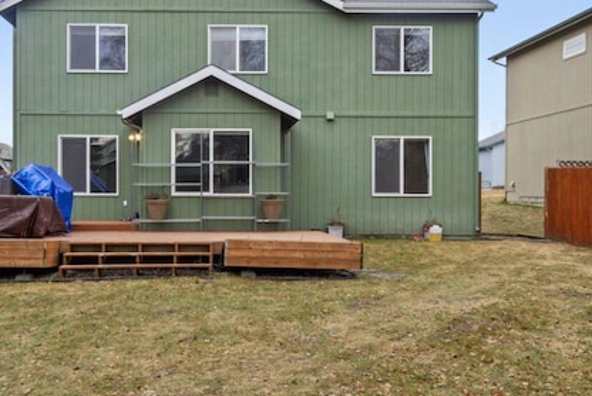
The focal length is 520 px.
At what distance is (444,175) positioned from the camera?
12.8 meters

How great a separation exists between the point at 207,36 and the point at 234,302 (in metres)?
7.65

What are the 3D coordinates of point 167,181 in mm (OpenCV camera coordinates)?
(-2732, -350, 10753)

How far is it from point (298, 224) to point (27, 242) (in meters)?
6.32

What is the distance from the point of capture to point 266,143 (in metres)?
10.8

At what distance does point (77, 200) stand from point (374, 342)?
28.7ft

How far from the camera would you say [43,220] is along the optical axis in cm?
809

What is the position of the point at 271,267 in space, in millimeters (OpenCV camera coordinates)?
(-404, 1079, 8138)

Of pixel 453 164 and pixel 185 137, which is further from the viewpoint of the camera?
pixel 453 164

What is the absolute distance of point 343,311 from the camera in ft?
21.0

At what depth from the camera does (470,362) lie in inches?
187

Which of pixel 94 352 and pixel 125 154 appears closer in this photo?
pixel 94 352

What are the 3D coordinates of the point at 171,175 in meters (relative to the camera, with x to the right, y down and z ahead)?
(-2.63, -0.47, 10.72)

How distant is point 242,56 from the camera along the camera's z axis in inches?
485

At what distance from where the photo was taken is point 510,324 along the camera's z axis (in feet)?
19.3

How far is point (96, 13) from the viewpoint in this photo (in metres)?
11.8

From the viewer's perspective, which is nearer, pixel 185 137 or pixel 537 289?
pixel 537 289

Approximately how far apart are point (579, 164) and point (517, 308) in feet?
33.4

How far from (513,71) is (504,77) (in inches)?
49.7

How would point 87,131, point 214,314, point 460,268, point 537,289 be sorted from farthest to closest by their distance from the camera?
1. point 87,131
2. point 460,268
3. point 537,289
4. point 214,314

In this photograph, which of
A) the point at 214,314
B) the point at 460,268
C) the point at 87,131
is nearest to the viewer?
the point at 214,314

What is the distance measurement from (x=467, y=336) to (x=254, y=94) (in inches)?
261

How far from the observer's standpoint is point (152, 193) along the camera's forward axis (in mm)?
10937
